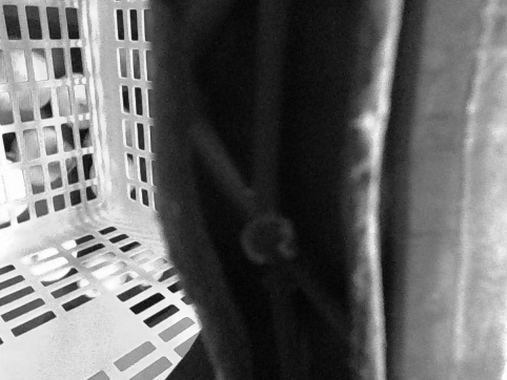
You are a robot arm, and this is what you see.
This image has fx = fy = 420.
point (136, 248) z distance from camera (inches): 13.0
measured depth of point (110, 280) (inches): 11.6
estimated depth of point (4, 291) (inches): 11.1
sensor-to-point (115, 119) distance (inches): 12.9
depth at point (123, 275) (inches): 11.8
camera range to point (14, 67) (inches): 11.1
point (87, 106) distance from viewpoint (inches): 12.8
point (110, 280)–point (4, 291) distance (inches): 2.7
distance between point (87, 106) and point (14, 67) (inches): 2.2
